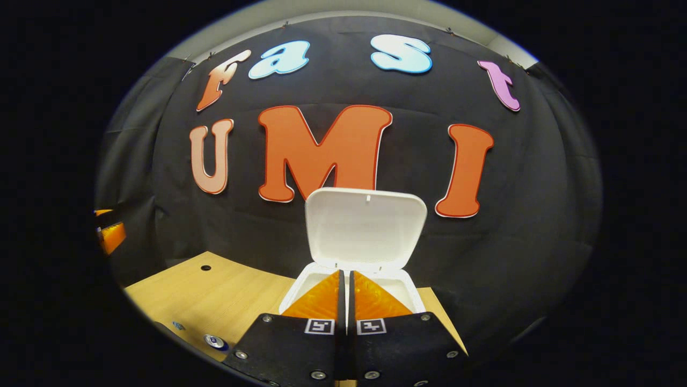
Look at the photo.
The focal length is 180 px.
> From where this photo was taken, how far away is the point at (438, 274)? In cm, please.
The point at (438, 274) sits about 47.9 cm away.
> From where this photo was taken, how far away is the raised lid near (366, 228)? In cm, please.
The raised lid near (366, 228) sits about 29.4 cm away.
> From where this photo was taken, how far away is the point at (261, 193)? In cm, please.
The point at (261, 193) sits about 47.6 cm away.
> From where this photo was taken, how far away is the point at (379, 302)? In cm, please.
The point at (379, 302) sits about 9.0 cm away.
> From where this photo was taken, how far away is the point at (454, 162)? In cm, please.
The point at (454, 162) sits about 37.5 cm away.
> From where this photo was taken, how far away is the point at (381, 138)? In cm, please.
The point at (381, 138) sits about 39.0 cm away.
